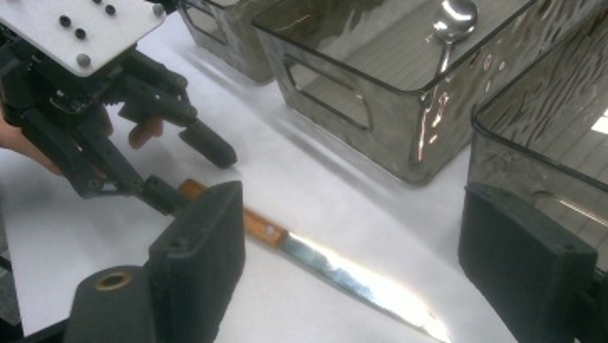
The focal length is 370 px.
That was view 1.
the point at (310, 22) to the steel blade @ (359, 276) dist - 20.3cm
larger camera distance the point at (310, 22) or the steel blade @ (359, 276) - The point at (310, 22)
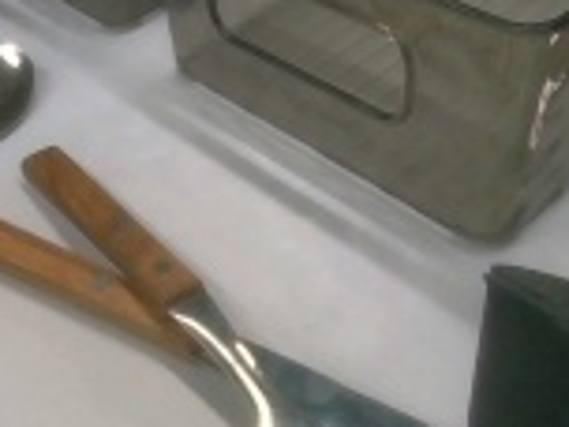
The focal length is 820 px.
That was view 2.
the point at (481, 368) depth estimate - 10.3cm
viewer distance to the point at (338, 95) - 26.0cm
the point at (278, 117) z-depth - 29.0cm
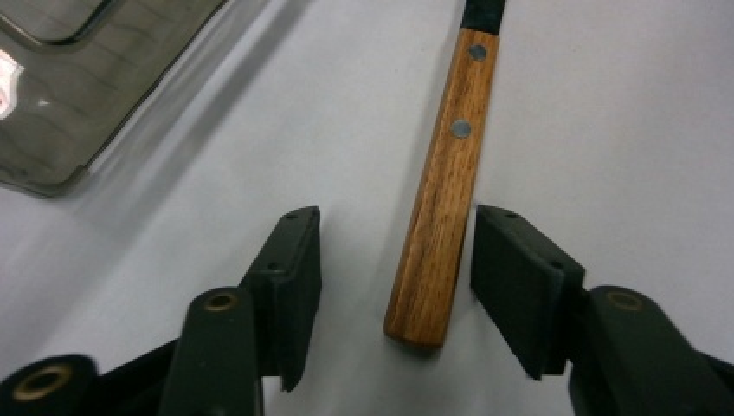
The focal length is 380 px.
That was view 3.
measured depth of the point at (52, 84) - 9.1cm
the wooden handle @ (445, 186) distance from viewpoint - 10.4cm
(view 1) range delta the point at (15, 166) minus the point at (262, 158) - 8.2cm
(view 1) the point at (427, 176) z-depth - 22.4cm
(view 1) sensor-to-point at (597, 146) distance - 20.9cm
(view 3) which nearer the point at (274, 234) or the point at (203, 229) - The point at (274, 234)
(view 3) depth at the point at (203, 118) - 12.1cm
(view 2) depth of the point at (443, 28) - 21.4cm
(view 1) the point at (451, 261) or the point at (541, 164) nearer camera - The point at (541, 164)
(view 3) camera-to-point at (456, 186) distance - 10.4cm
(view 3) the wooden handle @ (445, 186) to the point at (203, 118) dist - 8.0cm
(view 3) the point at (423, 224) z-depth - 10.2cm
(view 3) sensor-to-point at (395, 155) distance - 11.8cm
